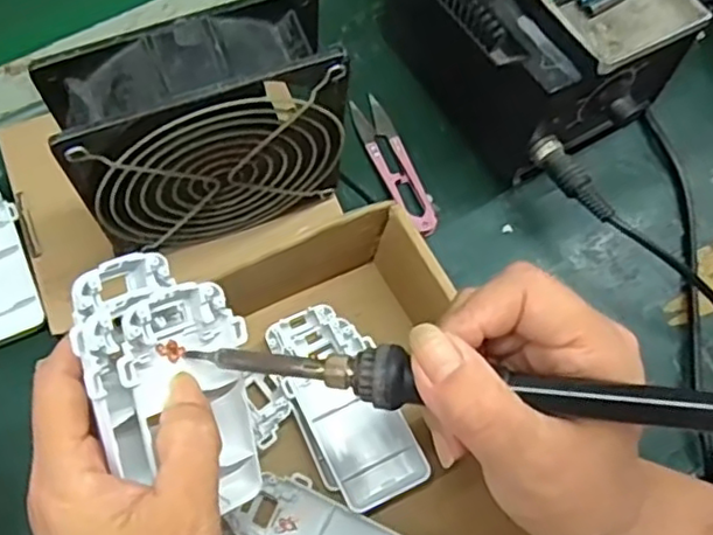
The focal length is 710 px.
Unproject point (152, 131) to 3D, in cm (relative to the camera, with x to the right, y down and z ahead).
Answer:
(-7.9, -5.3, 26.9)

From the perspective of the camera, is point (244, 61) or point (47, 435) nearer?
point (47, 435)

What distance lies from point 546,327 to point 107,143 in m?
0.175

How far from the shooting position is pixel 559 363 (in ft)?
0.812

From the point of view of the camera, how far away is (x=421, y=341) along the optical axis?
0.241 m

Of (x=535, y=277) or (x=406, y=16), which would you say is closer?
(x=535, y=277)

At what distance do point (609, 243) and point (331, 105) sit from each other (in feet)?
0.738

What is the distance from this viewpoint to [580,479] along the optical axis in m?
0.248

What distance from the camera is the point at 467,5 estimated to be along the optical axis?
1.328 feet

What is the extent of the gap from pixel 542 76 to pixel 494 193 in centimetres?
9.4

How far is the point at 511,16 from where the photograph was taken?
397mm

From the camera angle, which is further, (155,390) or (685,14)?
(685,14)

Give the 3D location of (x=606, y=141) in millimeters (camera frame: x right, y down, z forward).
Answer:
(163, -82, 490)

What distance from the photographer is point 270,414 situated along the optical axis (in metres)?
0.373

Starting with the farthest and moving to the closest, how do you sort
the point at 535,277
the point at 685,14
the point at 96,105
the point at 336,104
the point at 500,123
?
the point at 500,123 → the point at 685,14 → the point at 336,104 → the point at 96,105 → the point at 535,277

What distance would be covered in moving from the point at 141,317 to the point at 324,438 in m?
0.149

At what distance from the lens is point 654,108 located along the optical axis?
1.593ft

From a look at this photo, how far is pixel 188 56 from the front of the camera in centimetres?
26.8

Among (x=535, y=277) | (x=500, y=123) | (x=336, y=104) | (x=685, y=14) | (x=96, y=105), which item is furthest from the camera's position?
(x=500, y=123)

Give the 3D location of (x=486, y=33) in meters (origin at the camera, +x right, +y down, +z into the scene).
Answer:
(0.070, -0.128, 0.400)

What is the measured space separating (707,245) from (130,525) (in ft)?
1.248

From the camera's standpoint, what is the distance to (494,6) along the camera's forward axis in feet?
1.312

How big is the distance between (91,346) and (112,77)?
0.107m
